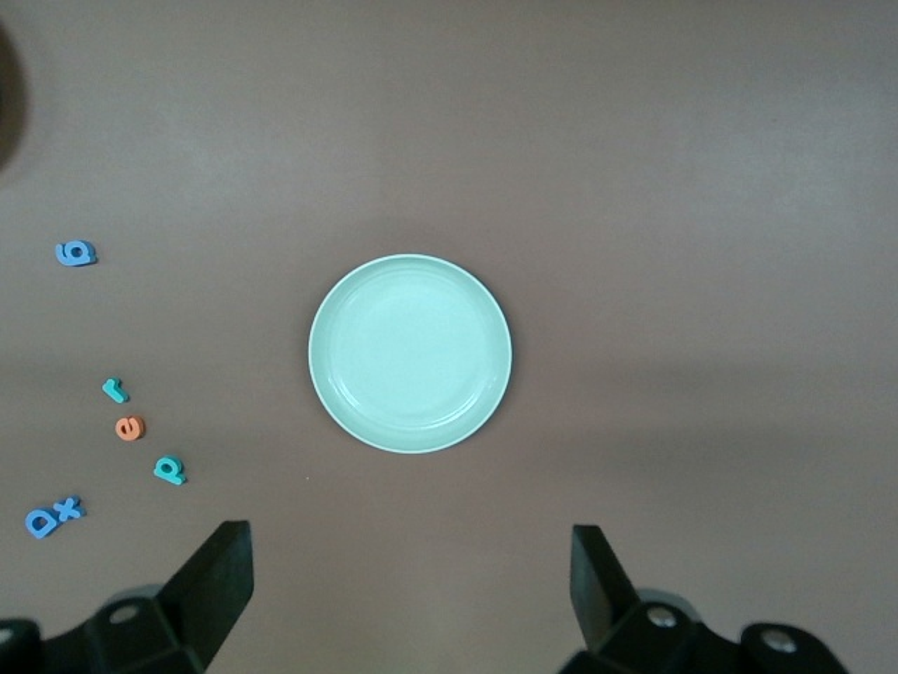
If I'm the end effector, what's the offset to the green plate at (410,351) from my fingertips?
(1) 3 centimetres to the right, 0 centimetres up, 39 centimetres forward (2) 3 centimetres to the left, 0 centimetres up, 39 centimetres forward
2

